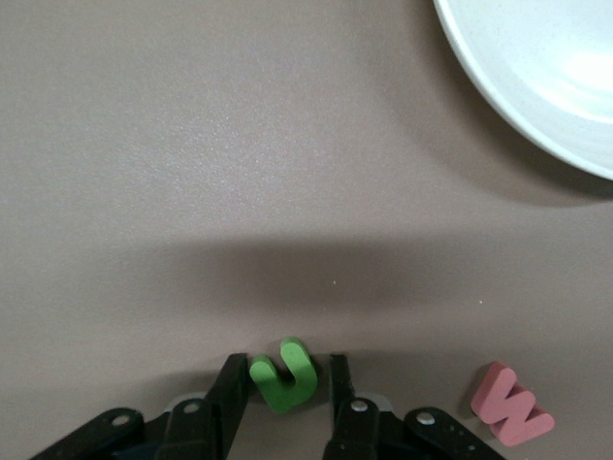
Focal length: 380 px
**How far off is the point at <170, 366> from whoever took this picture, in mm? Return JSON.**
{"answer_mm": 152}

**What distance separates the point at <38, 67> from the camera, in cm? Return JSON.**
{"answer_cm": 14.3}

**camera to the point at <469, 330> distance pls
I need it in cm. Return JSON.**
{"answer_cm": 16.2}

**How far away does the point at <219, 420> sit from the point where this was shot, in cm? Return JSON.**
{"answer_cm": 12.3}

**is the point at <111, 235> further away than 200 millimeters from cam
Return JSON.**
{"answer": false}

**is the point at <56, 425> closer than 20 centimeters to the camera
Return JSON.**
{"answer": true}

